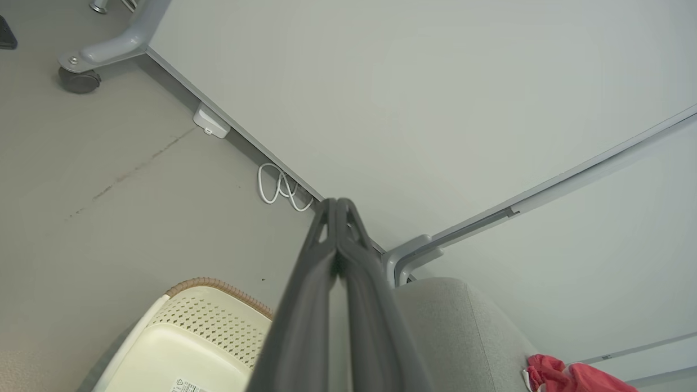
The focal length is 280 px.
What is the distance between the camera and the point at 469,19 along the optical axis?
534mm

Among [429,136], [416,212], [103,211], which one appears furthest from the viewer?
[416,212]

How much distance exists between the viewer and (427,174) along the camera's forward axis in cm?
77.0

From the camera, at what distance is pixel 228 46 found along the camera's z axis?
1.979 ft

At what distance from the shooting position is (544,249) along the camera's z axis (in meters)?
0.898

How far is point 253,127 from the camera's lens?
2.377 feet

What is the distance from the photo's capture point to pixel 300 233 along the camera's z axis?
0.805 metres

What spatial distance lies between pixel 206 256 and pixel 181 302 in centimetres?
17.4

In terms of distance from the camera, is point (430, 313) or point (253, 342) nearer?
point (253, 342)

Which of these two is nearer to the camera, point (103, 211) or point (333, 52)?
point (103, 211)

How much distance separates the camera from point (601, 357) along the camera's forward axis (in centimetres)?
123.4

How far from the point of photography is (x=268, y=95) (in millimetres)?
667

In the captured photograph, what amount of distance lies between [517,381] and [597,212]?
1.889 feet

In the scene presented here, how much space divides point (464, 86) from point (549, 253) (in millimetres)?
663

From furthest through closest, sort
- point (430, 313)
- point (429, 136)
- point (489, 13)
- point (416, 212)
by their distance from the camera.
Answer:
point (416, 212)
point (429, 136)
point (430, 313)
point (489, 13)

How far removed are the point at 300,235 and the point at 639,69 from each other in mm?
897

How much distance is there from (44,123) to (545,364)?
105.3 centimetres

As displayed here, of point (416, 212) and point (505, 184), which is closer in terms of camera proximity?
point (505, 184)

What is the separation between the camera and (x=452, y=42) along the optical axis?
1.846ft

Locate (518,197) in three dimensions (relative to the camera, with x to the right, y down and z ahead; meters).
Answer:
(0.496, 0.003, 0.794)

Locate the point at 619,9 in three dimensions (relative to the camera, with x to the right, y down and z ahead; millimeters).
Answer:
(530, -364, 493)

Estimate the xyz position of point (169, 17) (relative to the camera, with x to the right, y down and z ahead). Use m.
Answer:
(-0.397, -0.399, 0.572)

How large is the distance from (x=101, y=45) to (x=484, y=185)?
0.969 m
